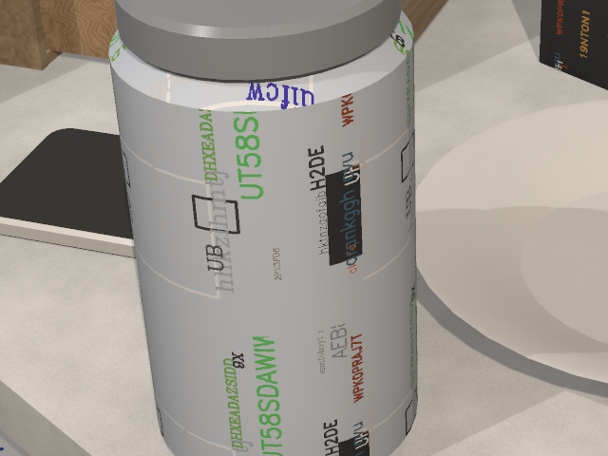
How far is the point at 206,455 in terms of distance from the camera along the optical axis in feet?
1.420

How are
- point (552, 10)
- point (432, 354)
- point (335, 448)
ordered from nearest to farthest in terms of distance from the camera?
1. point (335, 448)
2. point (432, 354)
3. point (552, 10)

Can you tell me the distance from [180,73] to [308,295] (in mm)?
70

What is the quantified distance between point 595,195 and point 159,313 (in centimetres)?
21.0

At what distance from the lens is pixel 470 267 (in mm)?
510

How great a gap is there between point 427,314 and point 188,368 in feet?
0.389

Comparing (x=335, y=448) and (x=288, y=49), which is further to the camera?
(x=335, y=448)

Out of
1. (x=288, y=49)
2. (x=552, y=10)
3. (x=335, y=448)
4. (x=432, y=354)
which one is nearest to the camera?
(x=288, y=49)

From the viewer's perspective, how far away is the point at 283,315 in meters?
0.397

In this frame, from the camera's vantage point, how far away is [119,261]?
54.6 centimetres

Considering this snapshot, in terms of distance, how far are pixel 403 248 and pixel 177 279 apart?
6.3 cm

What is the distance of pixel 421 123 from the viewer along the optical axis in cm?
62.1

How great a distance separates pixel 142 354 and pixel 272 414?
95 mm

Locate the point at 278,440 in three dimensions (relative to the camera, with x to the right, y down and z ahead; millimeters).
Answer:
(-7, 60, 421)

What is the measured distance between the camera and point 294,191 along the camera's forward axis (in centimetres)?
37.7

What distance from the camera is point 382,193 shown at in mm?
392

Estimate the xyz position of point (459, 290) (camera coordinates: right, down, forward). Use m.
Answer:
(0.051, 0.020, 0.491)

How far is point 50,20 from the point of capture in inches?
26.59

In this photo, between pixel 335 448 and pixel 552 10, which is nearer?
pixel 335 448

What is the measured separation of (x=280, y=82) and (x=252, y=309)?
6.6 cm

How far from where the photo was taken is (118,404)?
1.568 feet

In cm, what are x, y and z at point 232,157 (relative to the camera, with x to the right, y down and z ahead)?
(-1.8, -1.8, 37.1)

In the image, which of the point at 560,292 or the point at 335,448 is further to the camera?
the point at 560,292
